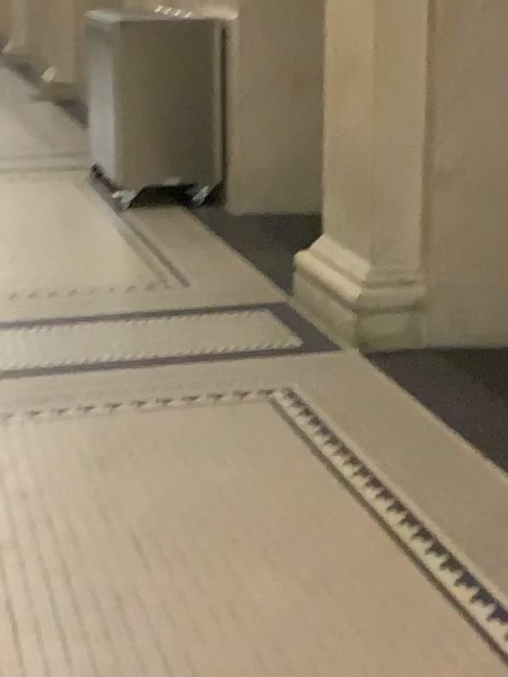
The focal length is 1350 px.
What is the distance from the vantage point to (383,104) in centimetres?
453

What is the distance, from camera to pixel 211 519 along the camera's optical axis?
3.29 metres

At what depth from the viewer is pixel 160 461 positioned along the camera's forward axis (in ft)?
12.0

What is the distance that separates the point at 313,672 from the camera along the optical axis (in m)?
2.61

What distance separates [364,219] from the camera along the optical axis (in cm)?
466

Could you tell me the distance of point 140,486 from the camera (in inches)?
137

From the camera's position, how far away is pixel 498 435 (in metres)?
3.86

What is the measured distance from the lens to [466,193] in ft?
14.9

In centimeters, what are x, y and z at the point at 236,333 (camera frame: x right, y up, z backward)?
(-6, 2, -478)

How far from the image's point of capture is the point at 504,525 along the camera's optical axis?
3274 millimetres
